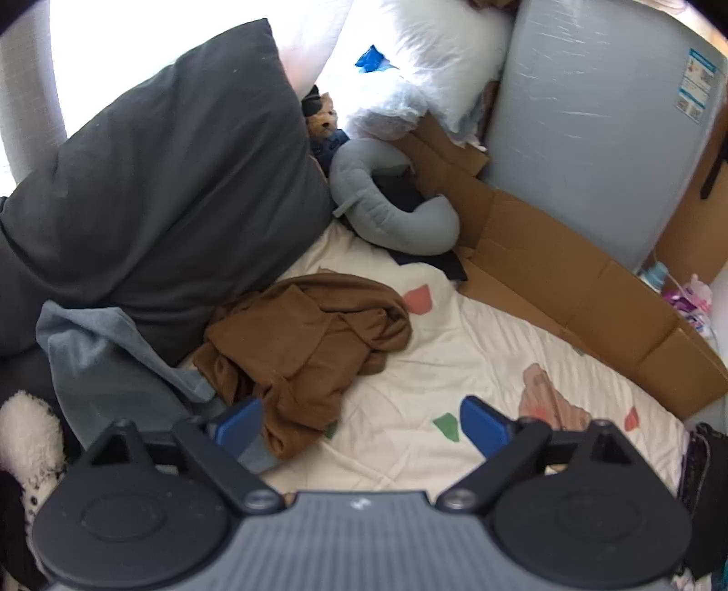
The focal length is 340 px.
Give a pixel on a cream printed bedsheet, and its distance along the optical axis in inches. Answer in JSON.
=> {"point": [455, 363], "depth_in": 22.2}
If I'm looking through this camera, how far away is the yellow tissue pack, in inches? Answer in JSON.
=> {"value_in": null}
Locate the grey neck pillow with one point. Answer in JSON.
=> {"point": [383, 203]}
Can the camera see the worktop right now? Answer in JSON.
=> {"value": false}
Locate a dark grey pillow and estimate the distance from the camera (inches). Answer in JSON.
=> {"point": [159, 182], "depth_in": 14.2}
